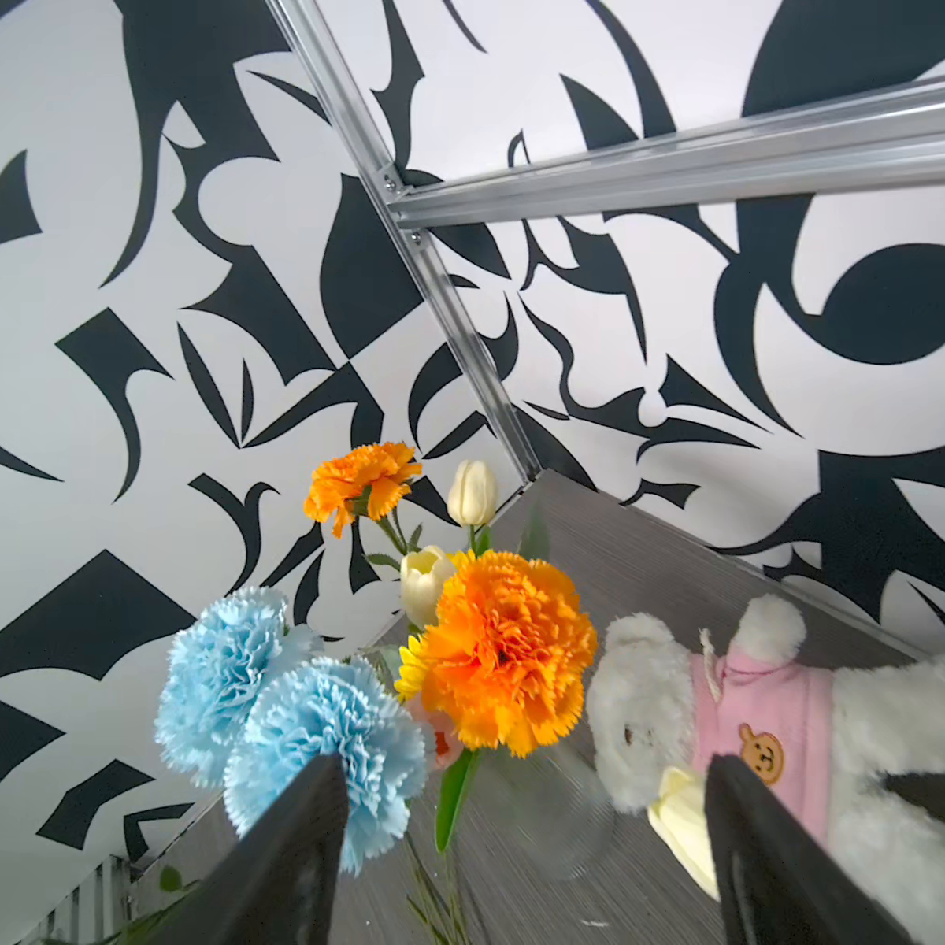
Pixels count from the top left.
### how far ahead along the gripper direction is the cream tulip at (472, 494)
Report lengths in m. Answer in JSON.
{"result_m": 0.255}

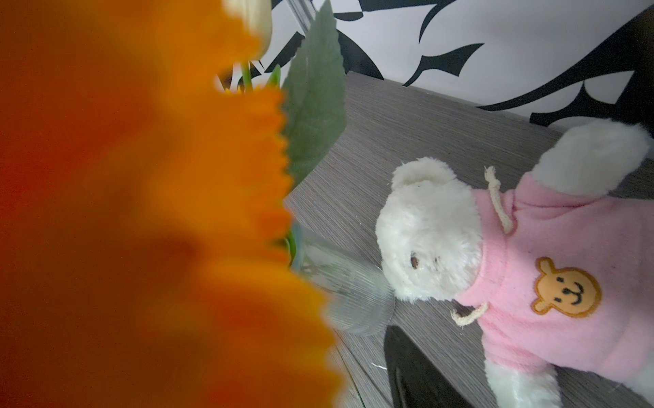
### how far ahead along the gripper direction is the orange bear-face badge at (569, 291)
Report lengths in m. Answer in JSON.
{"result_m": 0.053}

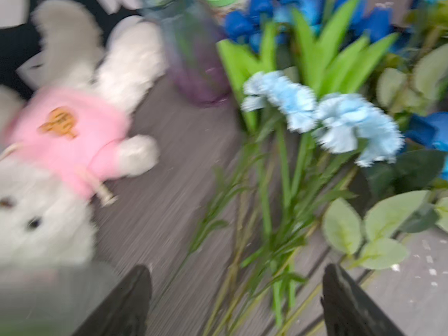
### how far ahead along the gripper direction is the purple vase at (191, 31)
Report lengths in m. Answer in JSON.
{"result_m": 0.223}

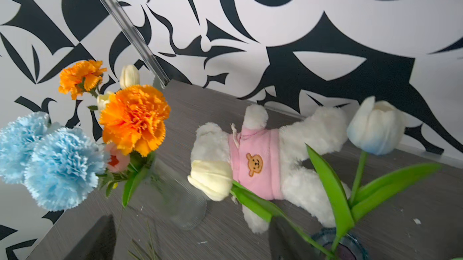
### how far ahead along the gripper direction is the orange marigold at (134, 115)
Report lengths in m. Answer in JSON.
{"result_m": 0.136}

